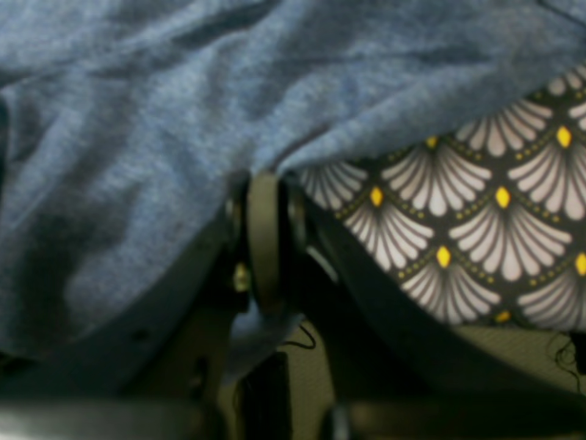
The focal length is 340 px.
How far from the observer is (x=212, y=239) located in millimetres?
85

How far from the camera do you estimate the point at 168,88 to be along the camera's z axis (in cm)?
11.3

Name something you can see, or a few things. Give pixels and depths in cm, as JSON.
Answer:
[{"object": "T-shirt", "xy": [101, 153], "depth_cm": 11.2}]

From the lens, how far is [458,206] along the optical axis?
0.11 metres

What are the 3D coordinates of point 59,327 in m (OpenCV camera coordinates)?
(-0.083, 0.038, 0.114)

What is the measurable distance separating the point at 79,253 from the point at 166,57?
0.07m

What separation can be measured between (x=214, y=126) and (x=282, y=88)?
2.6 cm

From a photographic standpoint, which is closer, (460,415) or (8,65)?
(460,415)

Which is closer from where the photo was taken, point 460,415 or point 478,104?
point 460,415

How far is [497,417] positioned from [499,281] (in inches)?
3.05

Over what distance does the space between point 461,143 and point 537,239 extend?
3.7 cm

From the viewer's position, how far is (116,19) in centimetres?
11.6

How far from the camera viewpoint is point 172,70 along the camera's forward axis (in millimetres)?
114

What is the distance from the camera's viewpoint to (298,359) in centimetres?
83.0

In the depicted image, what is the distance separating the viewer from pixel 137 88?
0.373ft

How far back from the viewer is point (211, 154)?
0.358ft

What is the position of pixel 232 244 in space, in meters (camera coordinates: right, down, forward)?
(-0.016, 0.006, 0.086)

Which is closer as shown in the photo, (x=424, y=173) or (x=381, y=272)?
(x=381, y=272)
